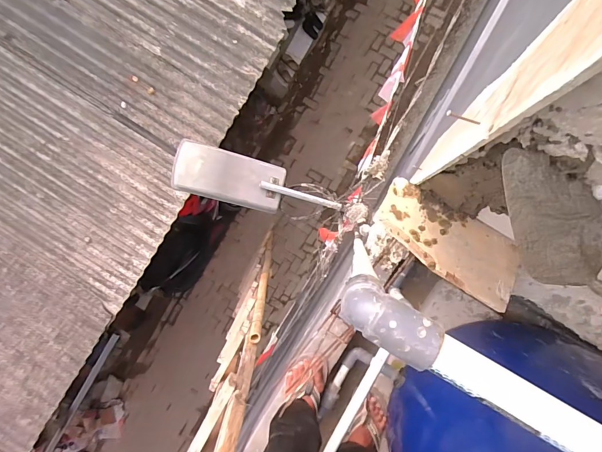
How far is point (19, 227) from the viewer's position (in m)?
1.952

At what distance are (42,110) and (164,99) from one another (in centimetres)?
64.0

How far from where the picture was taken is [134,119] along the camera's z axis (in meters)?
1.855

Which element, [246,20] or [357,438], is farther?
[246,20]

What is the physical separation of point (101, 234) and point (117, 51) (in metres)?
0.957

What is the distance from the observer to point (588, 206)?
34.1cm

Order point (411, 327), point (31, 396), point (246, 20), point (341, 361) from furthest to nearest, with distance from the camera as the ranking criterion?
1. point (31, 396)
2. point (246, 20)
3. point (341, 361)
4. point (411, 327)

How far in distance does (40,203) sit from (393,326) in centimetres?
227.9

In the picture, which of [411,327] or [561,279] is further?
[561,279]

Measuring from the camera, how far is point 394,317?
222 mm

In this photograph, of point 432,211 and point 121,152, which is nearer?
point 432,211

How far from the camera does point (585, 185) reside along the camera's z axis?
1.116 feet

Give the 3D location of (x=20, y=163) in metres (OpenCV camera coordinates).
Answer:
(-1.469, -0.327, 1.874)

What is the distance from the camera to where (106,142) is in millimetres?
1878

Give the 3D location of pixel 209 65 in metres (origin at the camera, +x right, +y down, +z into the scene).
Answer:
(-0.468, -0.829, 1.822)

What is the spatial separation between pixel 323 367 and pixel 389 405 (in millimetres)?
271

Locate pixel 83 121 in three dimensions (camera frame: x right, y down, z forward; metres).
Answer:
(-1.135, -0.548, 1.863)

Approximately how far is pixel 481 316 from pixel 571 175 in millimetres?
823

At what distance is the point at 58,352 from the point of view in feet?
6.515

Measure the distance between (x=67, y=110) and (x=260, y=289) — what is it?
142.1 cm

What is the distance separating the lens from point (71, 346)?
1945 mm

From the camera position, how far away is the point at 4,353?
200.0cm

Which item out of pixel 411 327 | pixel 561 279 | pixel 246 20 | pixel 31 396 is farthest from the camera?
pixel 31 396
